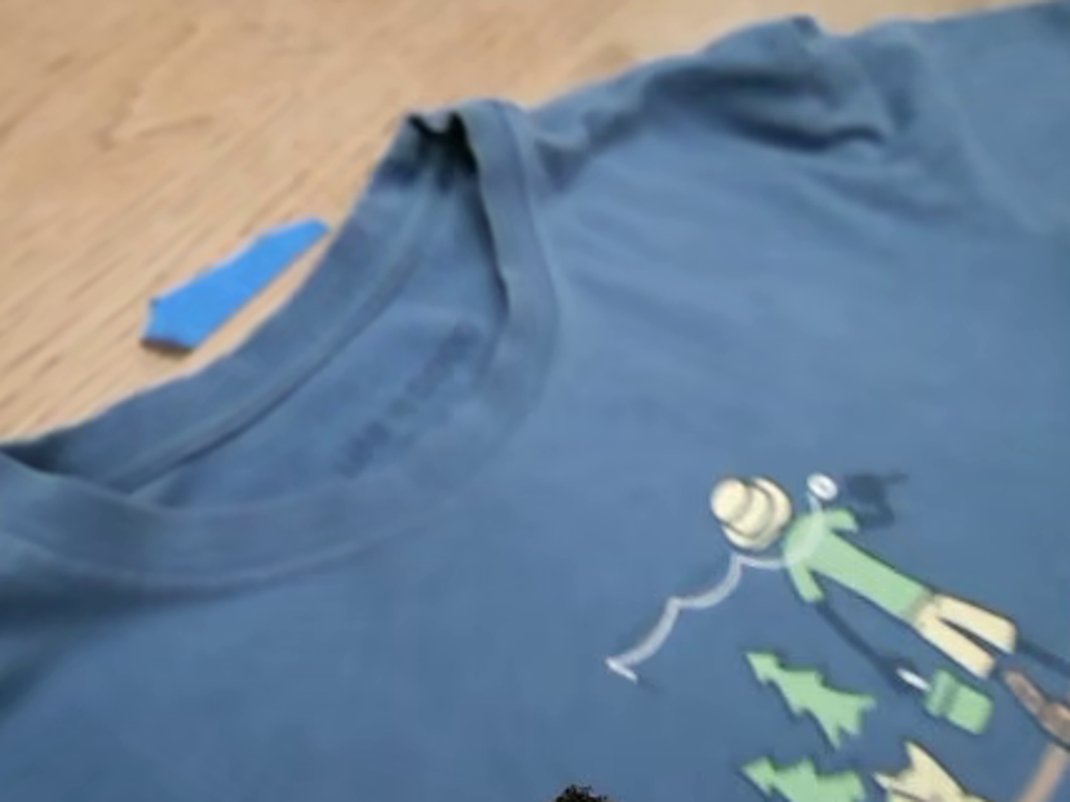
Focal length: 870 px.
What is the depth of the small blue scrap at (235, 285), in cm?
26.8
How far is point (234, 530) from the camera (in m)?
0.214
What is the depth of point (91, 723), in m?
0.192
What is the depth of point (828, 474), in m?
0.241
